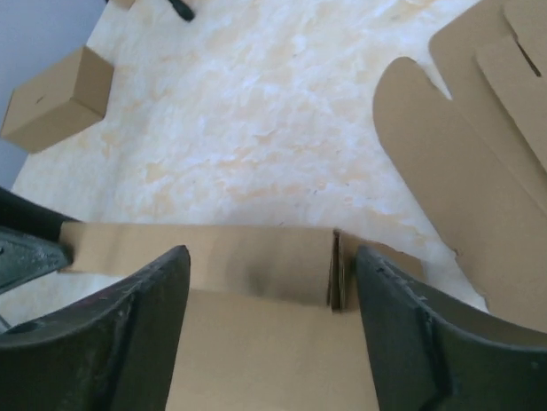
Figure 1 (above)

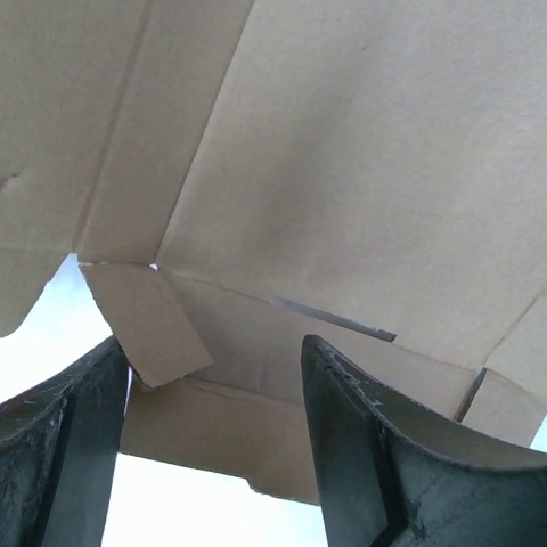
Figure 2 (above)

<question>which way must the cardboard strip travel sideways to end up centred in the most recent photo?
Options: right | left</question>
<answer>right</answer>
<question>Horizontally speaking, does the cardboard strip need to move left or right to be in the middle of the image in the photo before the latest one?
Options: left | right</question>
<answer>left</answer>
